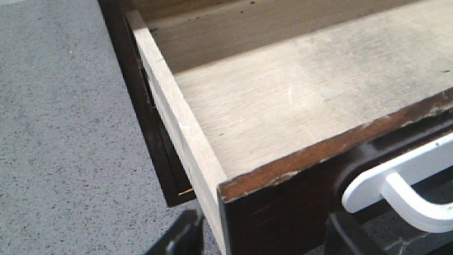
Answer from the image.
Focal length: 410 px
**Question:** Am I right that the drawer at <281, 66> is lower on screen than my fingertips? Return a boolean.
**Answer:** False.

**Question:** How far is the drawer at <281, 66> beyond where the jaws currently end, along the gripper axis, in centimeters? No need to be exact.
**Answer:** Approx. 22 centimeters.

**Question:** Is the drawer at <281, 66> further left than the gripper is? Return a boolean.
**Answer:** False

